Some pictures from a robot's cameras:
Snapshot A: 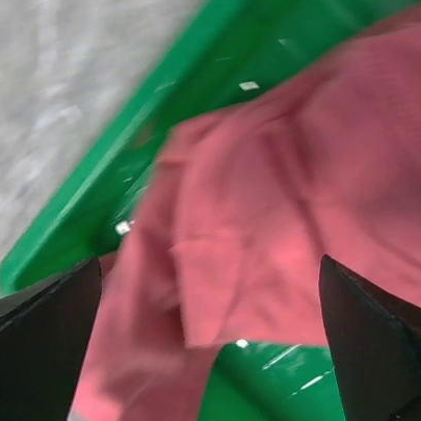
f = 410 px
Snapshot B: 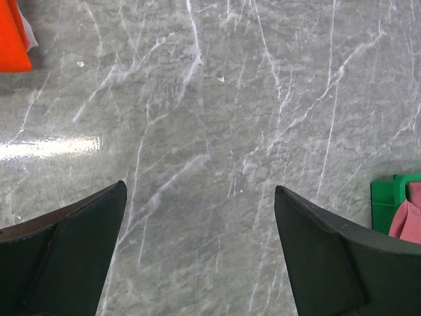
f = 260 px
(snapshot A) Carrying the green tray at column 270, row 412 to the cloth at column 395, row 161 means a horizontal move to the right in the frame.
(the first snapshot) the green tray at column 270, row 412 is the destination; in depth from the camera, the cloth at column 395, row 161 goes farther
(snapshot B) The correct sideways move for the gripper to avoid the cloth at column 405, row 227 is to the left.
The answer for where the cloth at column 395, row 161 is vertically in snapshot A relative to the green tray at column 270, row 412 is up.
